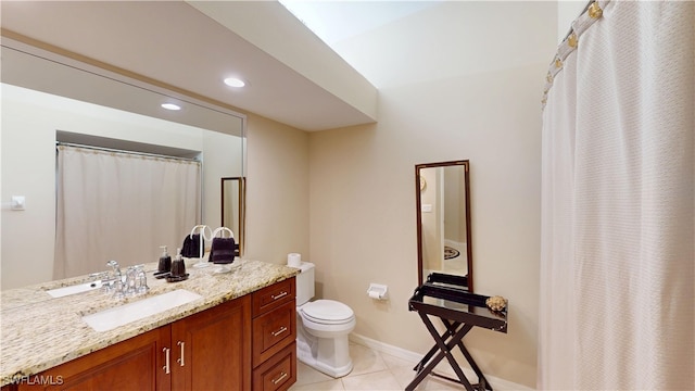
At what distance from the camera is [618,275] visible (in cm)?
63

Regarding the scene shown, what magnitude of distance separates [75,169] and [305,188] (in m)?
1.80

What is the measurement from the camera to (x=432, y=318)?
2.29 meters

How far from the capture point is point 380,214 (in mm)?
2537

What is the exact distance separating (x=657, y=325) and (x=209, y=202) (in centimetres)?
235

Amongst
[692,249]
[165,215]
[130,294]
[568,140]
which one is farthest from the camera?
[165,215]

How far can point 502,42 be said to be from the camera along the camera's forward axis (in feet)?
6.64

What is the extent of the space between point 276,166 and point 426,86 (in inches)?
61.7

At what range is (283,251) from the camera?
2.66m

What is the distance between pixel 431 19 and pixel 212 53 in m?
1.91

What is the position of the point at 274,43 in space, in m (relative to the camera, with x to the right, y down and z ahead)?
(-0.38, -0.79, 1.38)

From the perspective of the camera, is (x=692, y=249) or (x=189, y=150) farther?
(x=189, y=150)

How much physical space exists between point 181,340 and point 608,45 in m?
1.97

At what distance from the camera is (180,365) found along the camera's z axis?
1.29m

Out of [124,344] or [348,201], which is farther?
[348,201]

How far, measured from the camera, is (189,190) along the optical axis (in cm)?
201

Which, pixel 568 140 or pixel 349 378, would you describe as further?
pixel 349 378

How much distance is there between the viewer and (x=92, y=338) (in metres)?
1.02

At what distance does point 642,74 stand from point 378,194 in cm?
202

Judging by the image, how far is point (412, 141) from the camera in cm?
236

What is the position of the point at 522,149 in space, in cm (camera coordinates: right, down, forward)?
(129, -34, 193)

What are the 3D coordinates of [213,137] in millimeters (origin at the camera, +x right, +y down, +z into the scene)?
(-1072, -464, 2100)

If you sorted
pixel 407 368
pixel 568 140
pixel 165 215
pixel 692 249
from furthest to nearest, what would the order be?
pixel 407 368 → pixel 165 215 → pixel 568 140 → pixel 692 249
